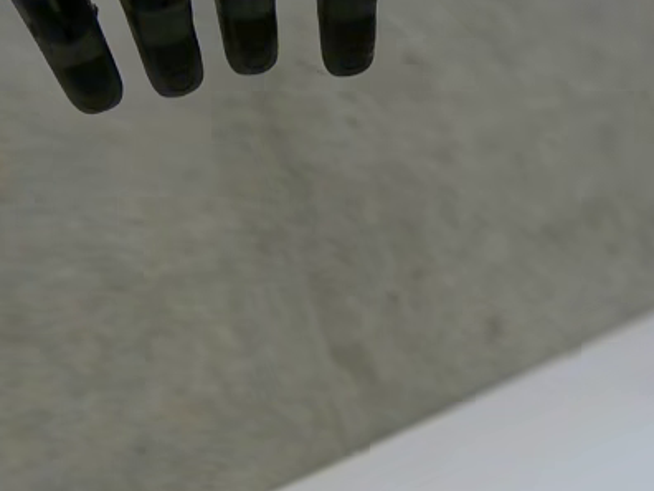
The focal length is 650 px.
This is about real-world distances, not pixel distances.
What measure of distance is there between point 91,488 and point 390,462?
0.991 feet

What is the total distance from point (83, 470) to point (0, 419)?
91 millimetres

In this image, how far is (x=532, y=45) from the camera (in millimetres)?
788

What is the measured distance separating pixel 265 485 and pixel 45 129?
42.1 cm

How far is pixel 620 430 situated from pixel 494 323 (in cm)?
22.1

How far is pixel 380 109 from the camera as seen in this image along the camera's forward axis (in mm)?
730

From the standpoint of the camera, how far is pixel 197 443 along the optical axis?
0.673 meters

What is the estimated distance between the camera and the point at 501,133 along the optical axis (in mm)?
776

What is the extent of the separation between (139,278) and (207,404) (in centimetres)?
14.7

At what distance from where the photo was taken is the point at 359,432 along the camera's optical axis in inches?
28.58

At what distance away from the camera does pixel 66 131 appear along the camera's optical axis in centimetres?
63.6

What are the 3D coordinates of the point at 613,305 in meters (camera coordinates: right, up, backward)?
(0.380, -0.079, -0.831)

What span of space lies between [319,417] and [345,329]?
101 mm

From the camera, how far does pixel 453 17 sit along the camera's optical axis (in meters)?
0.756

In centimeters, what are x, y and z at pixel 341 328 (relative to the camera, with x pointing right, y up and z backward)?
(1.6, -9.2, -71.9)

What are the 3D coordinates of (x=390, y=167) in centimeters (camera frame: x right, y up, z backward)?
(7.2, 8.7, -73.4)

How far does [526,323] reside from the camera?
0.790 m

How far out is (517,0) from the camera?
0.782 meters
